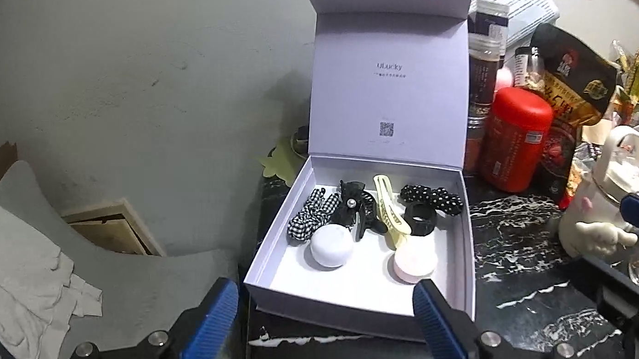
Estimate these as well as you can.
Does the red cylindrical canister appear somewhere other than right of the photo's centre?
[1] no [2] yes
1
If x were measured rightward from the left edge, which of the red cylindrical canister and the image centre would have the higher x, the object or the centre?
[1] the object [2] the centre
1
